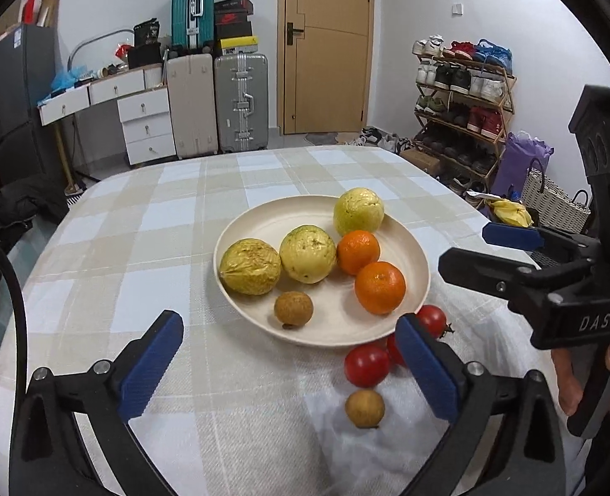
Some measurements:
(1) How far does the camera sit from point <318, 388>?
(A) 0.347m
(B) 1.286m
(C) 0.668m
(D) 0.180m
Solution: D
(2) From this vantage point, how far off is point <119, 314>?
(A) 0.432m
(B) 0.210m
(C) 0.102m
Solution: B
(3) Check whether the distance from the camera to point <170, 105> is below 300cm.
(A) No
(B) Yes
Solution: B
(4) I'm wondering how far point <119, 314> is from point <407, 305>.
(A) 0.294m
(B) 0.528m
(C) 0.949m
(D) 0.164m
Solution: A
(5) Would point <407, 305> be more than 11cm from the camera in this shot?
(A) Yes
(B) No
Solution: A
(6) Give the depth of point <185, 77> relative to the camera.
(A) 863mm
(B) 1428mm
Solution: B
